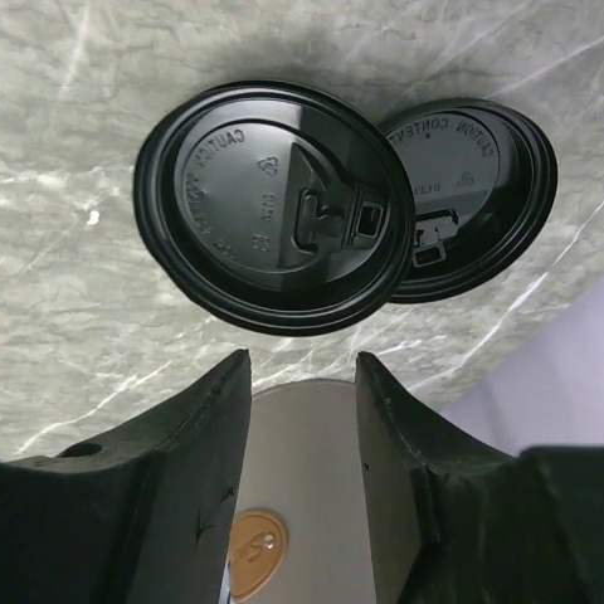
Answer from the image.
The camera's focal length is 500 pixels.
would the black lid at x=276, y=204 be more than 20 centimeters across
True or false?
Answer:
false
